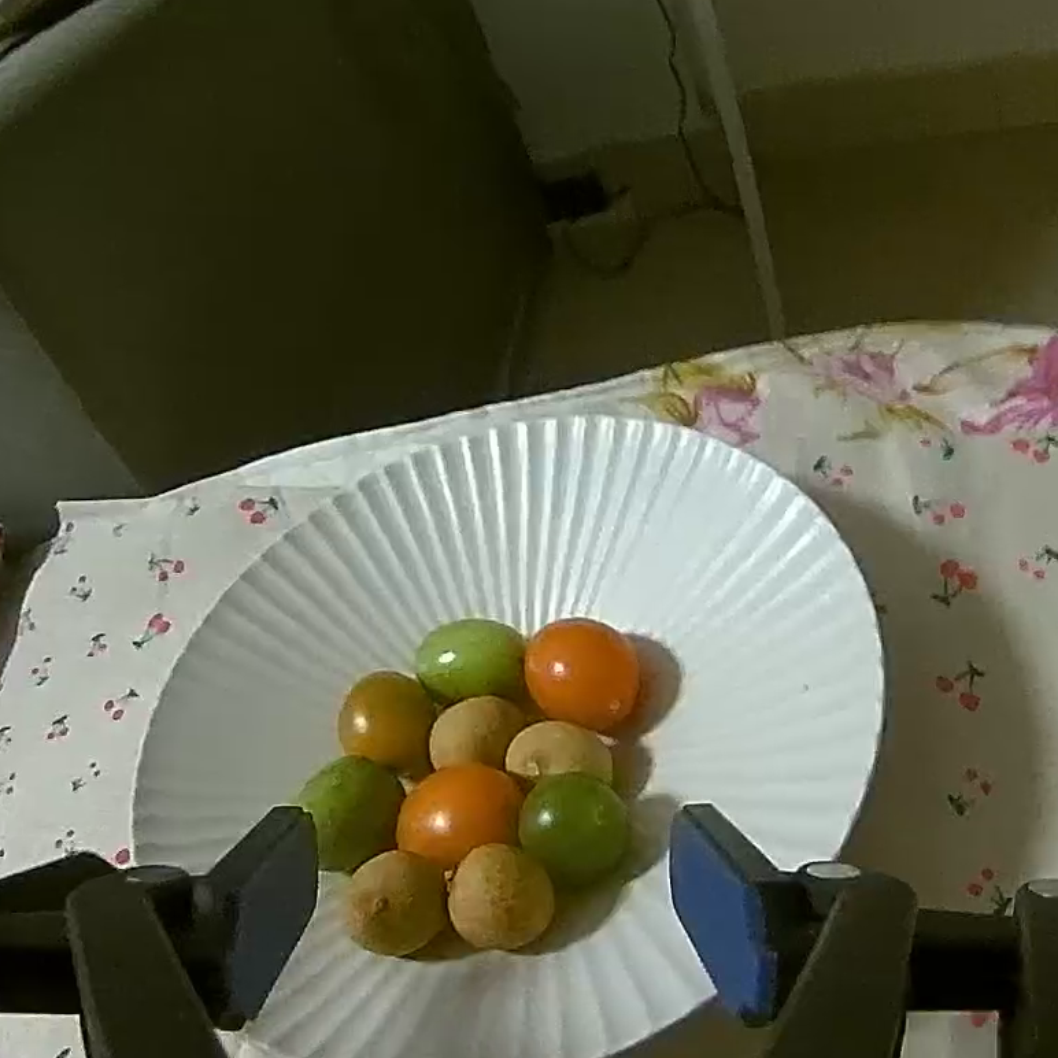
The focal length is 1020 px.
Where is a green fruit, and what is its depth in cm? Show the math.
Pixel: (572, 824)
Opposite edges: (535, 787), (615, 866)
Apparent span = sqrt((615 - 535)^2 + (866 - 787)^2) = 112 px
True span: about 2.8 cm
Depth = focal length * true span / apparent span = 1020 * 2.8 / 112 = 25.5 cm
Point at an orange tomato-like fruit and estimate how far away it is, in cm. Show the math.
Pixel: (580, 670)
Opposite edges: (525, 674), (639, 674)
Apparent span = 639 - 525 = 114 px
True span: about 3.2 cm
Depth = focal length * true span / apparent span = 1020 * 3.2 / 114 = 28.6 cm
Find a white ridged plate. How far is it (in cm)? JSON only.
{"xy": [648, 528], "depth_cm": 30.7}
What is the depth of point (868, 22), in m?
1.01
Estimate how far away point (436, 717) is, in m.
0.29
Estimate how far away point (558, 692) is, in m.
0.28
